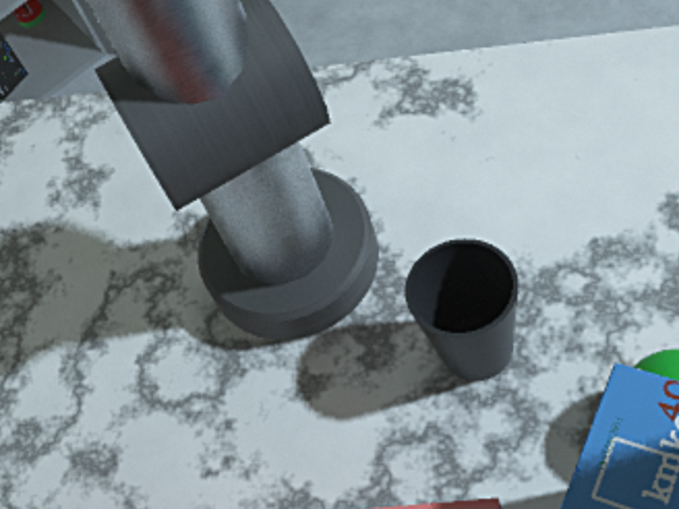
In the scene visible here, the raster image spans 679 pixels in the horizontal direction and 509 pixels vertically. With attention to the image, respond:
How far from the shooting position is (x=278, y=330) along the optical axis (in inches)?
31.59

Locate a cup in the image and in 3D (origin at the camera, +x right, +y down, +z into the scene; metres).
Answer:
(466,303), at (0.080, 0.031, 0.781)

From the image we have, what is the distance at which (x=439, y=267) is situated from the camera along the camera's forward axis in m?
0.747

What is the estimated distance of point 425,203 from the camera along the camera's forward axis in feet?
2.789

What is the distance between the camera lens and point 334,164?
88.3 centimetres

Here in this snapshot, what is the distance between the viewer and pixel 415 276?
0.731 metres

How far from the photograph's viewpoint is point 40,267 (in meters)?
0.892

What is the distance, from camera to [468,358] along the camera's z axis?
28.99 inches

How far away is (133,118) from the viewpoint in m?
0.638
